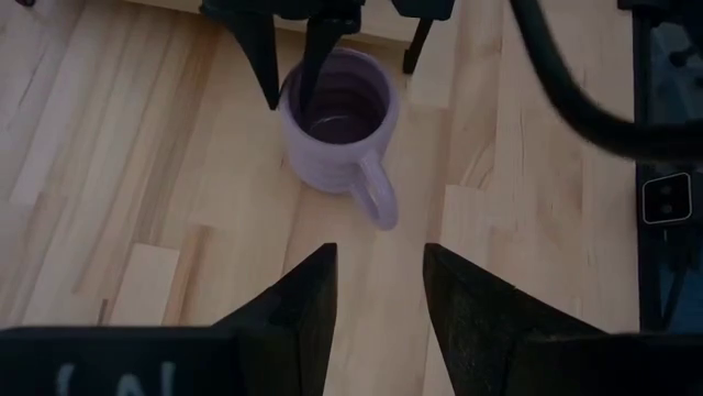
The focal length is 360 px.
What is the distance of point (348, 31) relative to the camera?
199mm

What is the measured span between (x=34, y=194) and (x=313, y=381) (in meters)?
0.38

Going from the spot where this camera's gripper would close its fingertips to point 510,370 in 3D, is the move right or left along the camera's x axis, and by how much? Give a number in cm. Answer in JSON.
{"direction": "right", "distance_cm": 1.6}

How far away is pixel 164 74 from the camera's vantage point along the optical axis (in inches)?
13.93

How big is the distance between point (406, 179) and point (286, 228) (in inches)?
4.89

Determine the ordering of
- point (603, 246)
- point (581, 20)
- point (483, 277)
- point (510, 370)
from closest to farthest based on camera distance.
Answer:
point (510, 370), point (483, 277), point (603, 246), point (581, 20)

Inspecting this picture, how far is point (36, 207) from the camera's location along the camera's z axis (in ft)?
1.04

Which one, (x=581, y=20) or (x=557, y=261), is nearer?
(x=557, y=261)

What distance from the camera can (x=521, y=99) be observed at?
37.4 cm

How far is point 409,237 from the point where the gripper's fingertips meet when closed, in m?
0.23

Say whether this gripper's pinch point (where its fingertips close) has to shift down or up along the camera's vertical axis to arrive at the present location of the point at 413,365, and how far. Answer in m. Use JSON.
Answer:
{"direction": "down", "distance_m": 0.124}

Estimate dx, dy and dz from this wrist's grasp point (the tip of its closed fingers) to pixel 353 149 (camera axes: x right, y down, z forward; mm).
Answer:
(-11, -54, 127)

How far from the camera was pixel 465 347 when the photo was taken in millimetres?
77

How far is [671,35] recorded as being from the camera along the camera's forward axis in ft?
1.31

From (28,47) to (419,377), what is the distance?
0.49 meters

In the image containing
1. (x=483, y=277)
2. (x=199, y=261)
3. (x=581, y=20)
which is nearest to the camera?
(x=483, y=277)

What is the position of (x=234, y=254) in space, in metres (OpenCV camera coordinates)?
(-0.108, 0.047, 0.320)

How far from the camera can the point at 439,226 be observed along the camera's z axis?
0.34 metres

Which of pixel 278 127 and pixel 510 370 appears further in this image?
pixel 278 127

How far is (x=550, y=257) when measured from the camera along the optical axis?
34.0 cm

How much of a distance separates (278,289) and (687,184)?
388 millimetres

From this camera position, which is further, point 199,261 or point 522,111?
point 522,111

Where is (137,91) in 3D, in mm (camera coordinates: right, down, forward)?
(-213, -109, 348)

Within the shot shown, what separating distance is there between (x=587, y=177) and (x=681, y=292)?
0.13m

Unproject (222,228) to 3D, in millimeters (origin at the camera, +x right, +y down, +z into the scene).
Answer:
(-120, 24, 325)

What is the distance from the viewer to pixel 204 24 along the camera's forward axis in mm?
369

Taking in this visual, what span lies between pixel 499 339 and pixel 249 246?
0.941 feet
